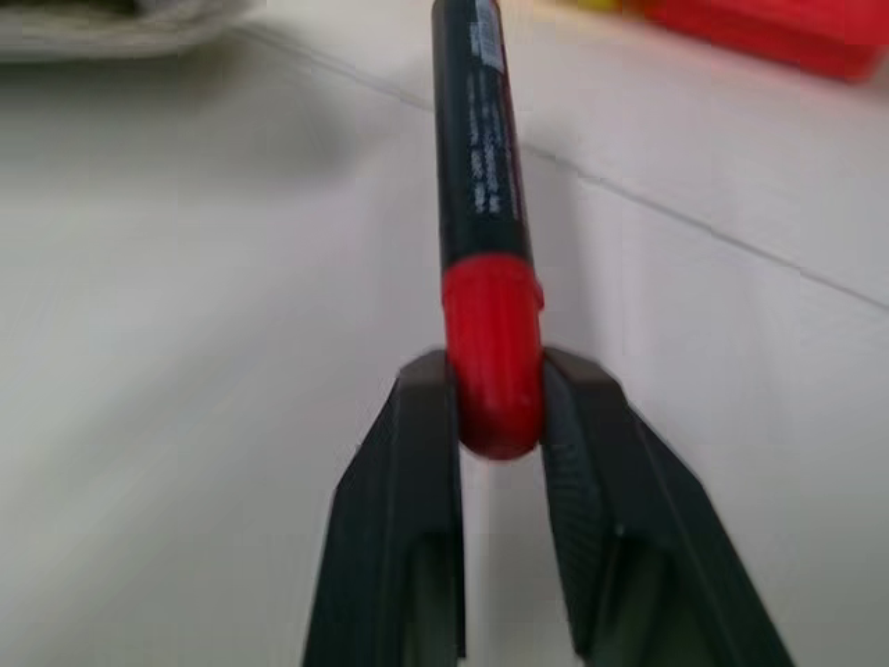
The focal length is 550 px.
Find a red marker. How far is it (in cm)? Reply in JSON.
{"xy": [492, 295], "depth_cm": 9.5}
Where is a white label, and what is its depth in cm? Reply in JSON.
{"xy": [489, 21], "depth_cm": 13.2}
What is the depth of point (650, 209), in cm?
19.3
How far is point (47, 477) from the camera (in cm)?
11.0
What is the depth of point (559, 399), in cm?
8.2
